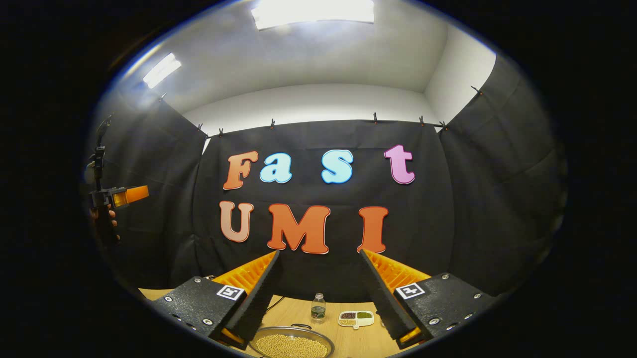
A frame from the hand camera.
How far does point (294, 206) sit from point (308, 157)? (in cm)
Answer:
I'd say 30.7 cm.
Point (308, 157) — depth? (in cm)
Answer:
Depth: 85.3 cm.
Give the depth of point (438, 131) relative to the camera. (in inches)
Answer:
I'd say 30.5 in.
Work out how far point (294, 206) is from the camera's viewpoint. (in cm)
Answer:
The camera is 79.4 cm from point (294, 206).
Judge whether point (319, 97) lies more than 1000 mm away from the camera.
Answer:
Yes
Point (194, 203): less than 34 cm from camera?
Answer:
No
